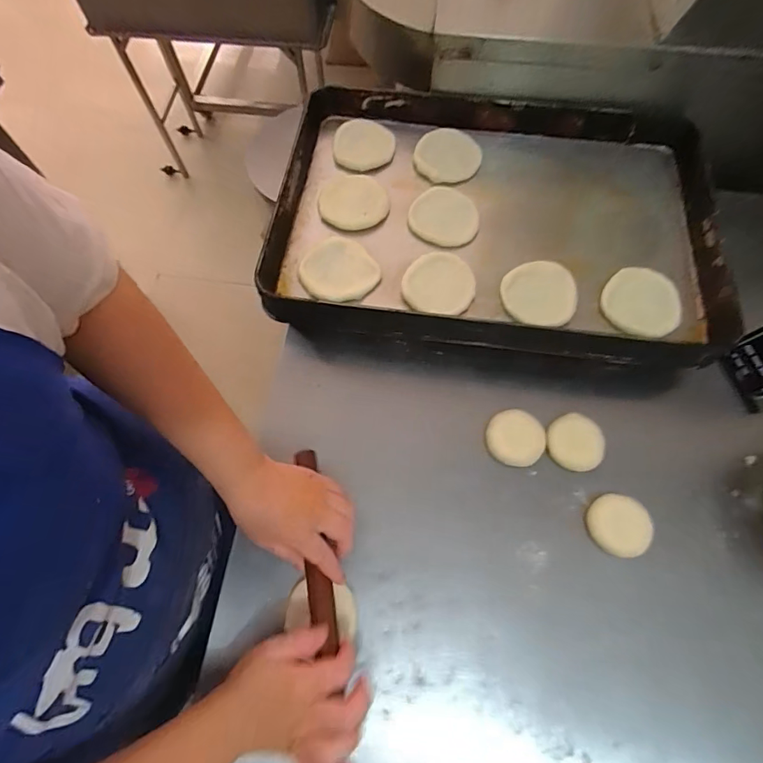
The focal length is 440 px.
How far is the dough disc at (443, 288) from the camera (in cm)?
58.3
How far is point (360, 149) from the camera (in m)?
0.686
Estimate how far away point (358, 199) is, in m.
0.637
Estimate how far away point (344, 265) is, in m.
0.587
